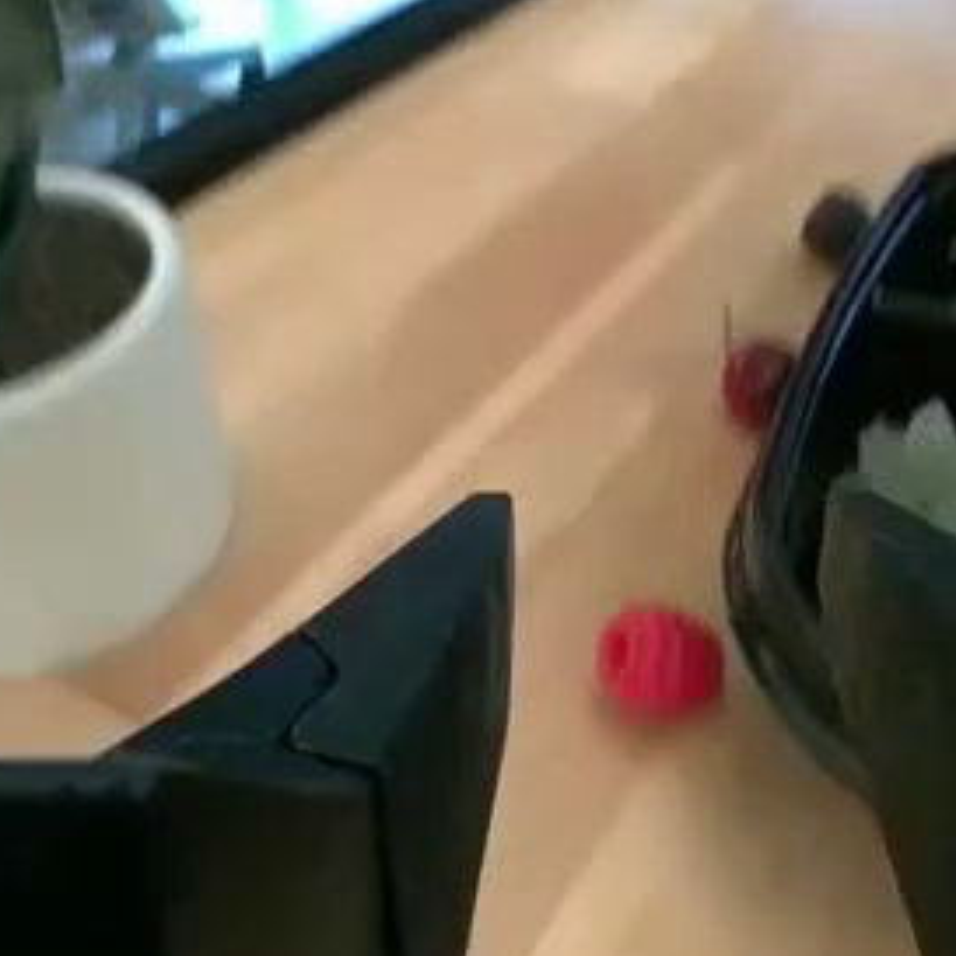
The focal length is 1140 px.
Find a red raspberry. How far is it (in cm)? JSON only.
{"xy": [656, 642], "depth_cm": 23.7}
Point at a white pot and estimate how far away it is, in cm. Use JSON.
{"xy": [12, 516], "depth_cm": 21.8}
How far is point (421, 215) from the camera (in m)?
0.389
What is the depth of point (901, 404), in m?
0.296
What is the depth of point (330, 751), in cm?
6.1
